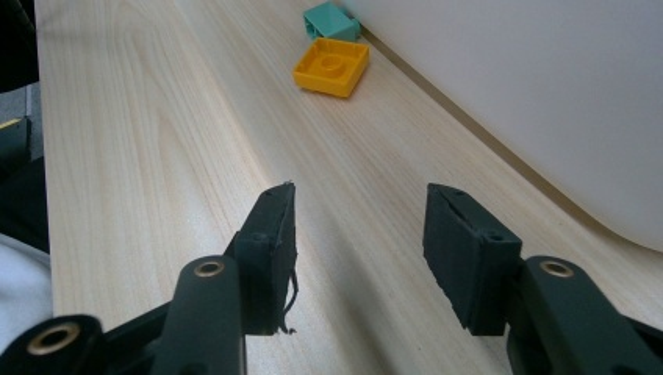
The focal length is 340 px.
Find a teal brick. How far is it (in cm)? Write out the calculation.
Position in the image: (332, 21)
Edge pixels: (303, 18), (359, 23)
Apparent size = √((359 - 303)² + (23 - 18)²) = 56 px
Actual size ≈ 3.5 cm
Depth = focal length × actual size / apparent size = 340 × 3.5 / 56 = 21.2 cm
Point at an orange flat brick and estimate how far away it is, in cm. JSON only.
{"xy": [332, 66], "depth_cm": 18.8}
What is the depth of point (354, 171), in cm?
15.7
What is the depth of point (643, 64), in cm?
8.1
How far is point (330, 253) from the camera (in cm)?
13.7
